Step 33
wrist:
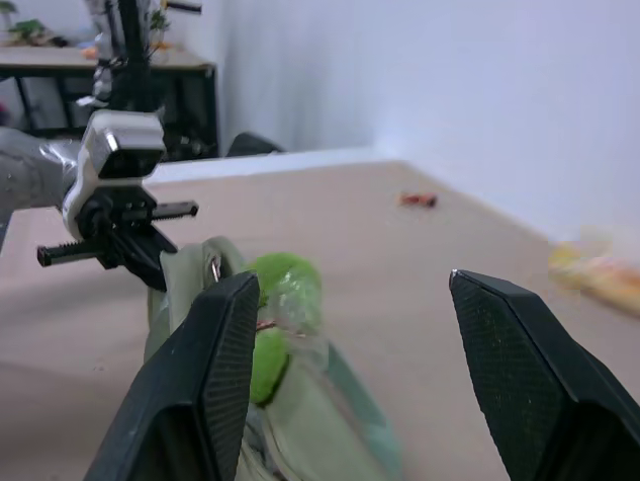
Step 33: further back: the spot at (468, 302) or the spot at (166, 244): the spot at (166, 244)
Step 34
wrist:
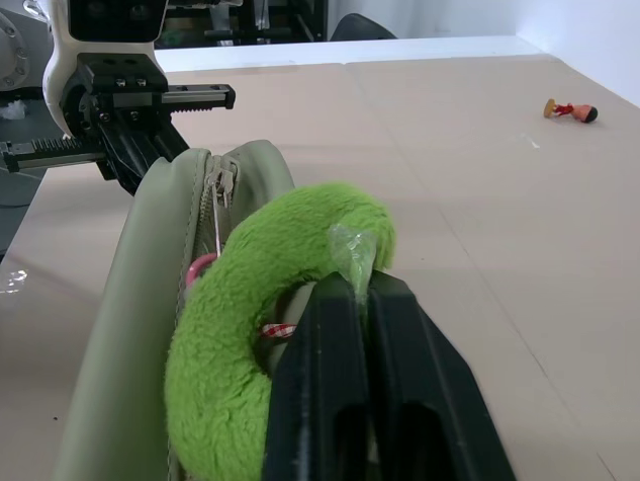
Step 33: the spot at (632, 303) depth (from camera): 19.3 in
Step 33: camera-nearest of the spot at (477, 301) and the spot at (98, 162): the spot at (477, 301)
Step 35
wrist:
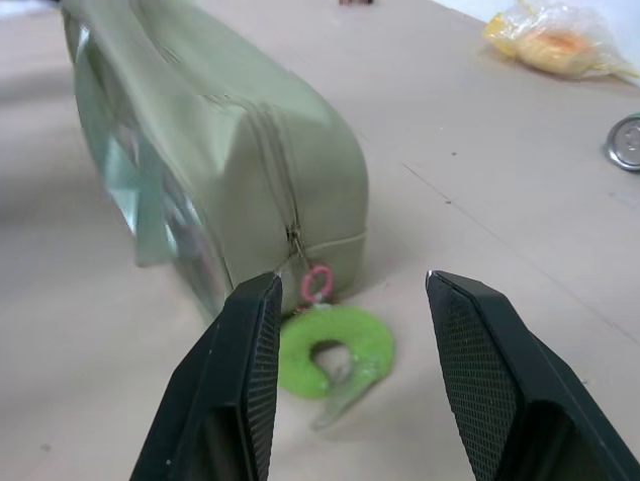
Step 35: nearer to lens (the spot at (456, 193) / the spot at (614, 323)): the spot at (614, 323)
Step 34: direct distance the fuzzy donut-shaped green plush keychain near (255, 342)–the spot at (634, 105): 27.5 in
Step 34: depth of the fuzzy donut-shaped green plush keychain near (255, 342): 3.7 in
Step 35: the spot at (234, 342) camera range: 2.7 in
